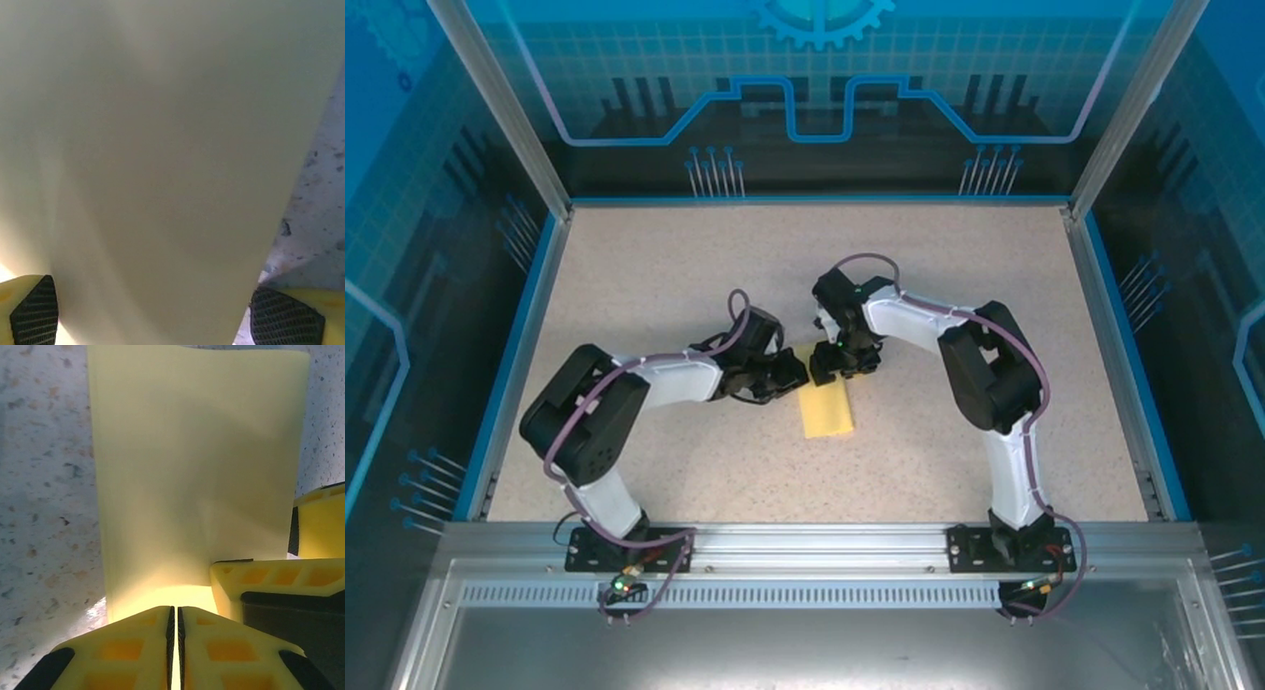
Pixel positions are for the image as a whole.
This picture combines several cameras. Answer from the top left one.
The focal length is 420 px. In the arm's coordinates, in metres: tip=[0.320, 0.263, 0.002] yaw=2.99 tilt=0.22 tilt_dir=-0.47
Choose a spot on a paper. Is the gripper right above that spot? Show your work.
Paper: at (138, 93)
Where the gripper would land: (166, 295)
Offset right in the picture ≈ -0.004 m
Offset up in the picture ≈ 0.047 m
Picture right, in the arm's axes = (cos(yaw), sin(yaw)) = (cos(2.99), sin(2.99)) = (-0.989, 0.151)
Picture up, in the arm's axes = (-sin(yaw), cos(yaw)) = (-0.151, -0.989)
Move = offset right · picture right + offset up · picture up = -0.004 · (-0.989, 0.151) + 0.047 · (-0.151, -0.989) = (-0.003, -0.047) m
New position = tip + move = (0.320, 0.263) + (-0.003, -0.047) = (0.317, 0.216) m
Length of the move = √((-0.003)² + (-0.047)²) = 0.047 m
Lined up (within 0.02 m)? 0.047 ≥ 0.02, so no
